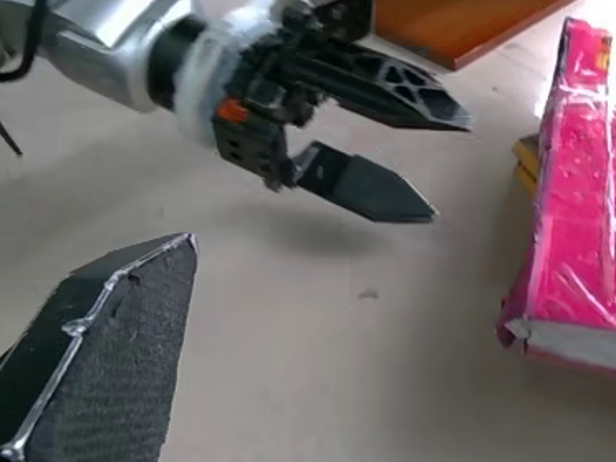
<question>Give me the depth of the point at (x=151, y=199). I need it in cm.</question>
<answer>Approx. 34.8 centimeters.</answer>
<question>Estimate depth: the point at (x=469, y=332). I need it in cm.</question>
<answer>Approx. 27.3 centimeters.</answer>
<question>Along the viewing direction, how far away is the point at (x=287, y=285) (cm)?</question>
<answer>Approx. 30.2 centimeters.</answer>
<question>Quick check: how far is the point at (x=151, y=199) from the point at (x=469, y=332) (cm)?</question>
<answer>Approx. 17.7 centimeters.</answer>
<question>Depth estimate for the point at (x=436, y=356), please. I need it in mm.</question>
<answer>Approx. 268 millimeters.</answer>
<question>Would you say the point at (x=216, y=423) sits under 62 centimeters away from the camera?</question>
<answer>Yes.</answer>
